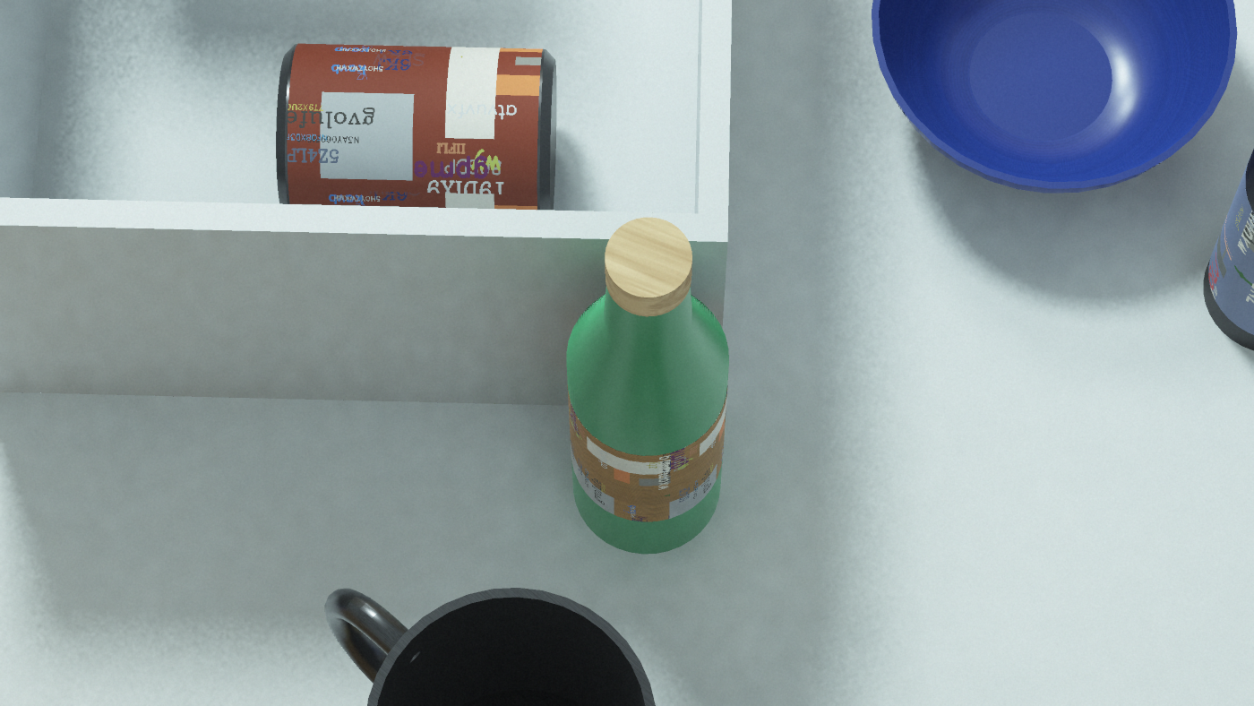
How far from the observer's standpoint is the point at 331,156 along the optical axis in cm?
135.0

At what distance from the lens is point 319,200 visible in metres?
1.361

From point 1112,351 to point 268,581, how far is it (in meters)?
0.358

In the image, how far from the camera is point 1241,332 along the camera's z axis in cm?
138.3

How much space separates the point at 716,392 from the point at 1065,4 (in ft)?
1.014

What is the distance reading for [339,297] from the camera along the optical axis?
50.53 inches

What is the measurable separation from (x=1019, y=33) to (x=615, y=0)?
0.173 m

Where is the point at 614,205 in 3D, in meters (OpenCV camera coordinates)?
(-0.005, -0.062, 1.414)

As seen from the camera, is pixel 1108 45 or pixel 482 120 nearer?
pixel 482 120

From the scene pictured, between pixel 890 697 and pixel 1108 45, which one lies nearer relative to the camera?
pixel 890 697

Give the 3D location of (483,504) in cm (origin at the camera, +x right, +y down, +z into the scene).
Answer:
(-5.8, 6.1, 136.8)

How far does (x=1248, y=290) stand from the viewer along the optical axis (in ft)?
4.423

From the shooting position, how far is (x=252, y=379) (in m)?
1.365

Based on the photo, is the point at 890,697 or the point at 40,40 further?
the point at 40,40

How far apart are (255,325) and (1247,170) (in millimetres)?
388

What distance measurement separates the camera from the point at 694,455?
1269mm

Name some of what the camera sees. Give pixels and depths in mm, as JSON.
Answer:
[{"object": "can", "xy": [416, 126], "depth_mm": 1348}, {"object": "mug", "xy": [490, 652], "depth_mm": 1069}]

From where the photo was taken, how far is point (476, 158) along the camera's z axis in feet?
4.425
